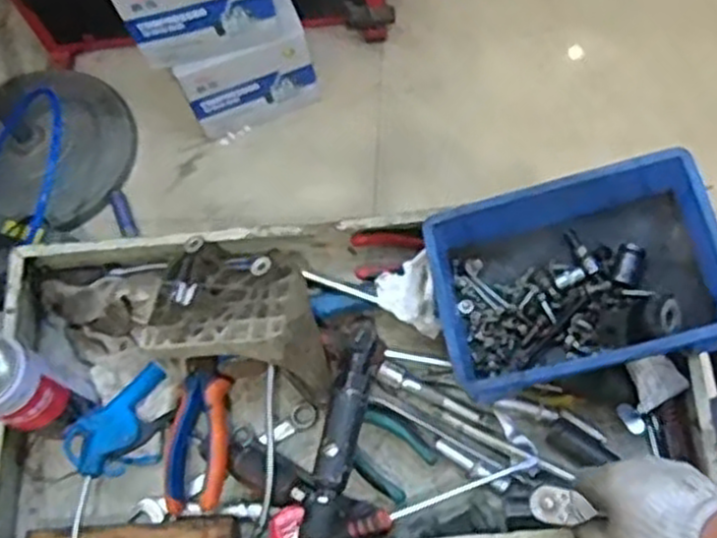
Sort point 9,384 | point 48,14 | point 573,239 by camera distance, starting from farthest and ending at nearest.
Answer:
point 48,14 > point 573,239 > point 9,384

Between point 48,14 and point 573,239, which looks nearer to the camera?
point 573,239

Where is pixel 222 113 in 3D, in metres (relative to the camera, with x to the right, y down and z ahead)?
(-0.292, -0.337, 1.731)

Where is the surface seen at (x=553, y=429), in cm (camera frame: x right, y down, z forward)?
(18.7, 15.3, 71.5)

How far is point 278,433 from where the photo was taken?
2.420 feet

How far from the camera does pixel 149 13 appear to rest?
1486mm

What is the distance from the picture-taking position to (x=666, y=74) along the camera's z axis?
67.25 inches

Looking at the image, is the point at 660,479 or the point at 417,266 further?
the point at 417,266

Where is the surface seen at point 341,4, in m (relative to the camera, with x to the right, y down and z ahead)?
(-0.032, -0.593, 1.780)

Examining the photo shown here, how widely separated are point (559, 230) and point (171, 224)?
111.6 cm

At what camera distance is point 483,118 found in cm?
171.7

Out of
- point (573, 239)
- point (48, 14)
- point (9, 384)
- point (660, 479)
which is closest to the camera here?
point (660, 479)

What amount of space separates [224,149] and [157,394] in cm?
108.5

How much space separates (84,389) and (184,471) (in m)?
0.13

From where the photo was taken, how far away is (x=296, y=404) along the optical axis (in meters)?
0.77

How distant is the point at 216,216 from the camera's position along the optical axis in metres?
1.69

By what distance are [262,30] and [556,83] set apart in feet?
2.14

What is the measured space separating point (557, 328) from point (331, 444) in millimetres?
237

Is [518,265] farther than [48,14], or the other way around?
[48,14]

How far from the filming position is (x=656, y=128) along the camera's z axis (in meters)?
1.64

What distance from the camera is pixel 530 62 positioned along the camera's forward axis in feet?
5.75

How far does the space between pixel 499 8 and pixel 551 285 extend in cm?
137.5

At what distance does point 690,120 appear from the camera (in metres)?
1.66
